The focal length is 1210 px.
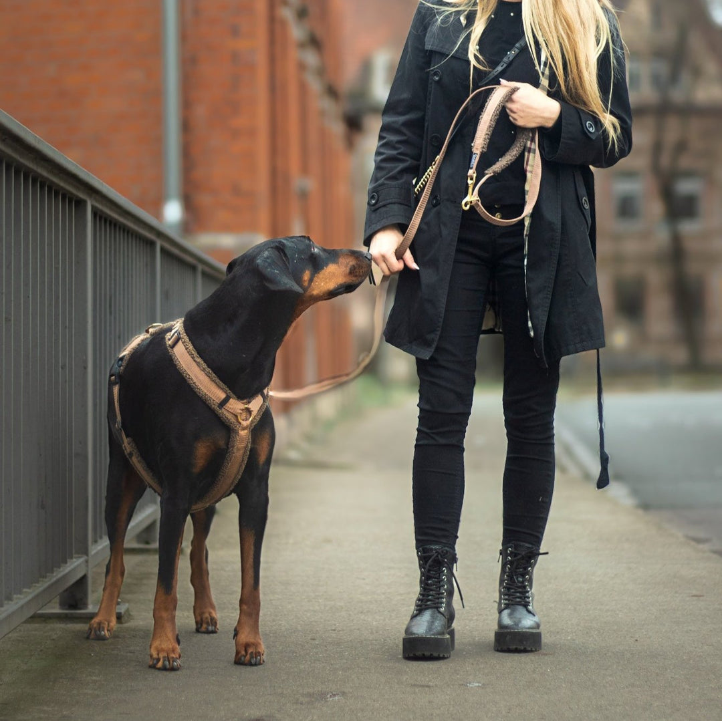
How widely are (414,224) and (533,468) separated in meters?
0.83

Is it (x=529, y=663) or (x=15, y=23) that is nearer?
(x=529, y=663)

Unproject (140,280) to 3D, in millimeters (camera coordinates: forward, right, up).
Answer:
(5059, -920, 335)

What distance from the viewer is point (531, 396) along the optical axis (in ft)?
12.0

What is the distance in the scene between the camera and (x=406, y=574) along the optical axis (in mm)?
4844

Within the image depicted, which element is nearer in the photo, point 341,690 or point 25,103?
point 341,690

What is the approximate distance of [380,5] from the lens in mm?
47000

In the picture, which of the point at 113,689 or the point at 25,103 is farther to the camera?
the point at 25,103

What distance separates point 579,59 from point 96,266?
179 centimetres

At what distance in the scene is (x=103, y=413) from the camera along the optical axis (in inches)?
173

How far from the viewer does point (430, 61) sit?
12.0 feet

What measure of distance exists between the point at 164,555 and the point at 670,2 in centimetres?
3868

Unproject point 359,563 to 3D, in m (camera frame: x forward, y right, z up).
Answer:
(5.11, 0.00, -0.86)

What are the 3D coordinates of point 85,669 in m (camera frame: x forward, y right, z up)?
(3.35, -0.76, -0.85)

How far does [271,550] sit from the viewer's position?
18.0ft

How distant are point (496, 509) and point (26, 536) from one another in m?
4.00

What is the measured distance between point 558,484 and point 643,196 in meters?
38.7

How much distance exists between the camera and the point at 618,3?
111 ft

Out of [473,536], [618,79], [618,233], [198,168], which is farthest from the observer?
[618,233]

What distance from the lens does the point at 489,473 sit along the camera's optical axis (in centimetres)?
923

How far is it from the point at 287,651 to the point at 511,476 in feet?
2.82

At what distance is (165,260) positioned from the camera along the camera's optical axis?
5.55 meters

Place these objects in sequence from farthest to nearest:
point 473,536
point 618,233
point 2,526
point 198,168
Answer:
1. point 618,233
2. point 198,168
3. point 473,536
4. point 2,526
